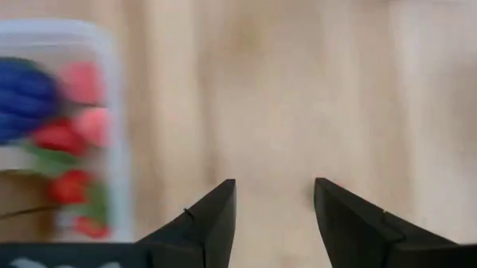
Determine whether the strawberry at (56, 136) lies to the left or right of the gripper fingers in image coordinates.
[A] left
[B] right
A
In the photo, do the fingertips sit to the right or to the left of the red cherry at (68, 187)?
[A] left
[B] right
B
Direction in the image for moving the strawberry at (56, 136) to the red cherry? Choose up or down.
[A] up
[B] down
B
